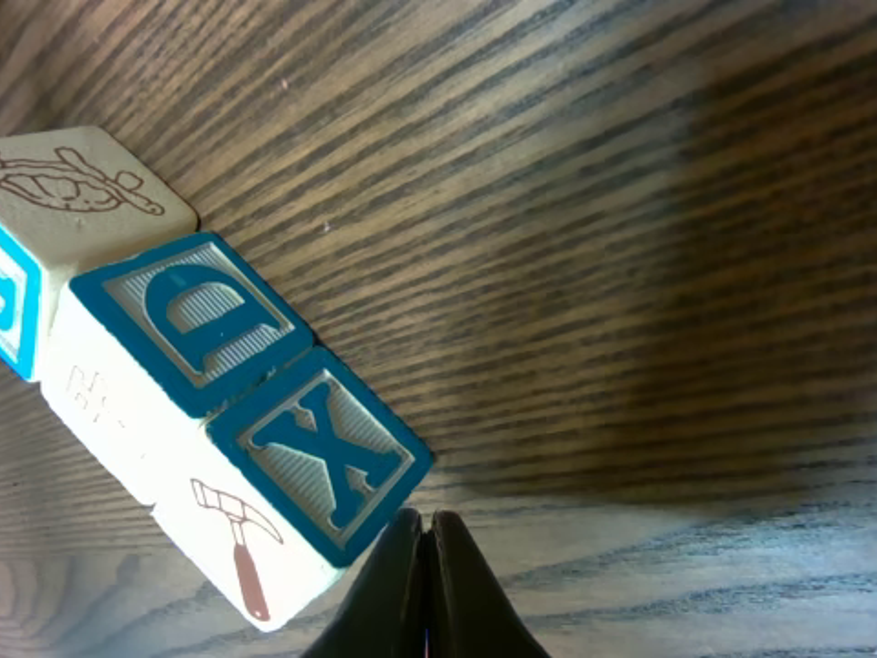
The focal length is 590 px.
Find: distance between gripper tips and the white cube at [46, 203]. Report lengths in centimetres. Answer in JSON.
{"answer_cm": 8.1}
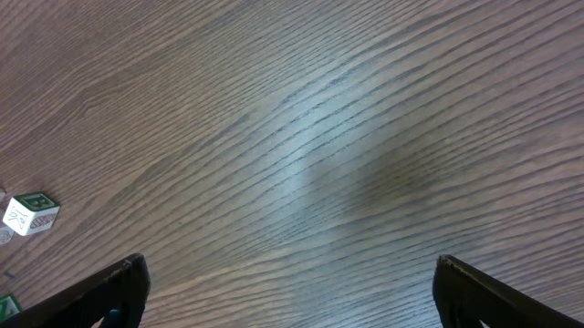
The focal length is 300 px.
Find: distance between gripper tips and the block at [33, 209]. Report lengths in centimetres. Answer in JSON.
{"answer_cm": 32.5}
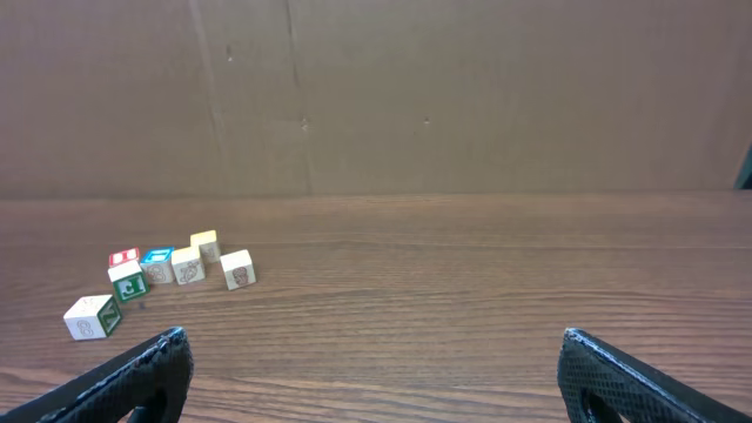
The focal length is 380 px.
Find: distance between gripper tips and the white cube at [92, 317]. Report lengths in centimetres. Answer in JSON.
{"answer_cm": 37.5}
